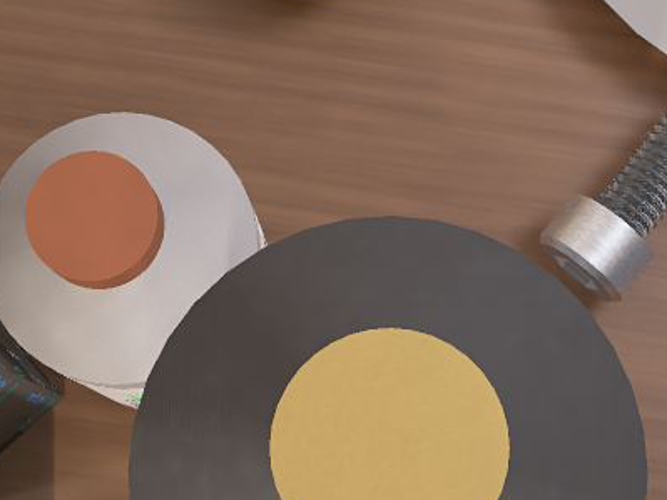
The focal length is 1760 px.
The camera is separated from the bolt seen at (634, 201) by five hundred fifteen millimetres.
Measured point to point, the bottle seen at (112, 244) and the bolt seen at (634, 201) are one hundred eighty-one millimetres apart.
Of the spot at pixel (407, 326) and the bottle seen at (112, 244), the lower depth value goes to the spot at pixel (407, 326).
Measured from the camera, the closer of the spot at pixel (363, 494) and the spot at pixel (341, 76) is the spot at pixel (363, 494).
The depth of the spot at pixel (402, 191) exceeds that of the spot at pixel (129, 321) by one hundred nineteen millimetres.
Seen from the camera, the spot at pixel (194, 288) lies at a depth of four hundred twenty-six millimetres.
Measured from the camera, the spot at pixel (59, 305) is four hundred twenty-two millimetres away.
